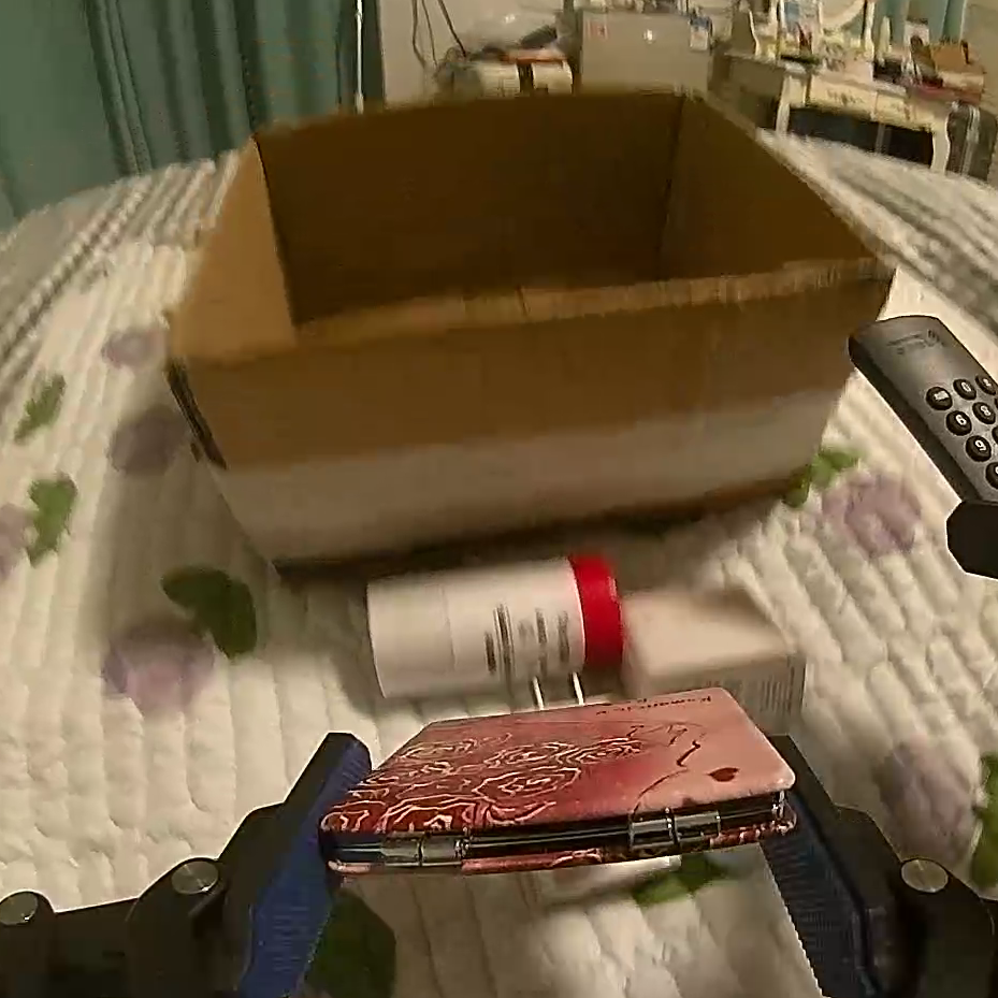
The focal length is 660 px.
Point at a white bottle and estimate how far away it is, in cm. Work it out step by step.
Position in the image: (454, 632)
Edges: (370, 642), (620, 613)
Apparent size = sqrt((620 - 370)^2 + (642 - 613)^2) = 252 px
True size: about 7.5 cm
Depth = focal length * true size / apparent size = 660 * 7.5 / 252 = 19.6 cm
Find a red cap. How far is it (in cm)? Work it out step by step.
Position in the image: (597, 592)
Edges: (590, 556), (607, 665)
Apparent size = sqrt((607 - 590)^2 + (665 - 556)^2) = 110 px
True size: about 3.4 cm
Depth = focal length * true size / apparent size = 660 * 3.4 / 110 = 20.4 cm
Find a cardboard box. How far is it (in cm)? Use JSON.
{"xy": [449, 321], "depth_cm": 15.1}
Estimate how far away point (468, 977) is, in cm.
14.8
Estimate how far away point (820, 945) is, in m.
0.073
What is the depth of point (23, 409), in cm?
25.3
